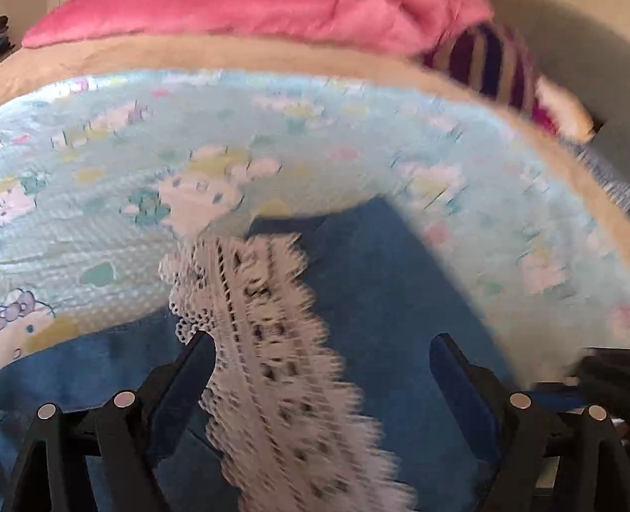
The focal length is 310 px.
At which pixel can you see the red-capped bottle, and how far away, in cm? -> I don't see a red-capped bottle.
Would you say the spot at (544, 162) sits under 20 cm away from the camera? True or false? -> false
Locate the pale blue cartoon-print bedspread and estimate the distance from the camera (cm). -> (76, 187), 21 cm
